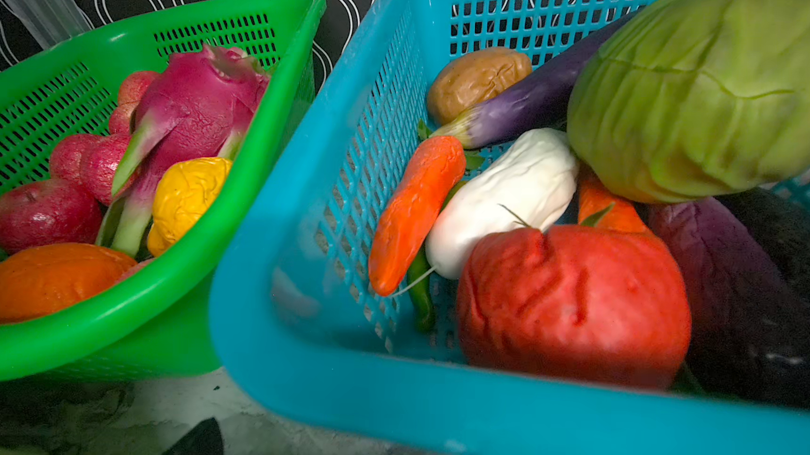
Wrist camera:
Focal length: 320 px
Sweeping your eyes across the image from left to right, which do you reach first, the carrot located at x=414, y=212 or the cabbage located at x=701, y=89?
a: the carrot
b: the cabbage
Answer:
a
If a spotlight sweeping sideways lit the carrot located at x=414, y=212 first and then the red vegetable located at x=569, y=301, which way was it moving, left or right?
a: right
b: left
Answer:
a
Is the cabbage located at x=701, y=89's pixel column index in the image higher than the red vegetable located at x=569, y=301's?
a: no
b: yes
Answer:
b
In a camera coordinate system whose z axis points into the scene, would the carrot located at x=414, y=212 sit at a lower z than the red vegetable located at x=569, y=301?
a: yes
b: no
Answer:
b
Would a depth camera at this viewpoint give the carrot located at x=414, y=212 a lesser depth reading than the red vegetable located at x=569, y=301?
a: yes
b: no
Answer:
b
